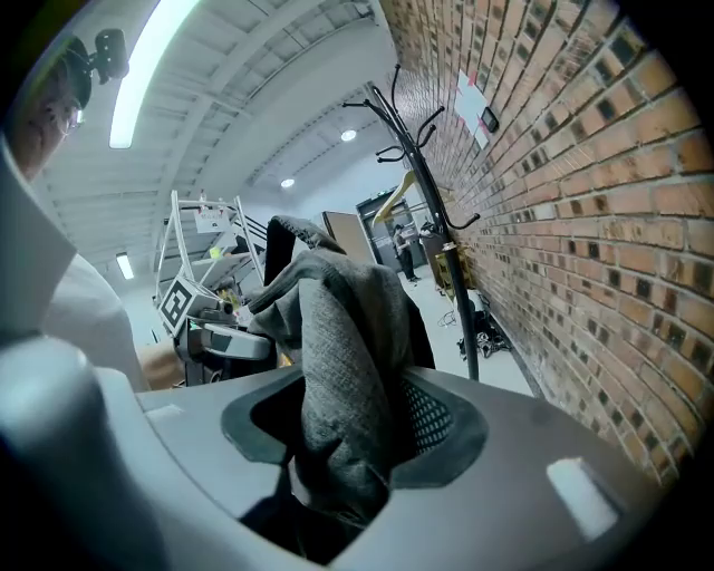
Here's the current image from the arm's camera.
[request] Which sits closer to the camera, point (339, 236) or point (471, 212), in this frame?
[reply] Closer: point (471, 212)
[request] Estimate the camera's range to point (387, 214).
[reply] Roughly 0.60 metres.
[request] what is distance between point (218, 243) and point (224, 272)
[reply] The distance is about 0.39 metres.
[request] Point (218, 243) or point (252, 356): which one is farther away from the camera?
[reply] Point (218, 243) is further away.
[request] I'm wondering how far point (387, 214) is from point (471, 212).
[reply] ~1.12 metres
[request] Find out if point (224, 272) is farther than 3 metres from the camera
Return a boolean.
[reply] false
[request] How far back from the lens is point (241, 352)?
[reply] Looks like 0.15 metres.
